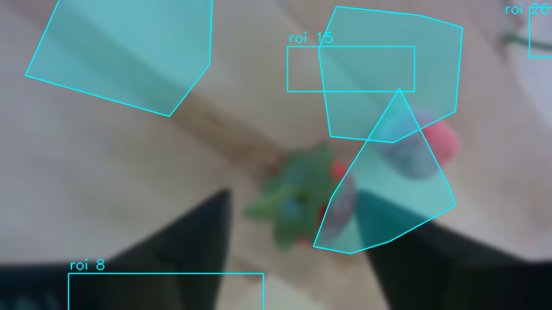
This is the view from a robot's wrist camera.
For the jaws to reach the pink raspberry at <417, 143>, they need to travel 3.9 cm to the right, 2.5 cm up and 0.3 cm back.
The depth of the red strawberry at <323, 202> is 9.9 cm.
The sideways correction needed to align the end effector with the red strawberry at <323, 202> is 0.7 cm to the right.
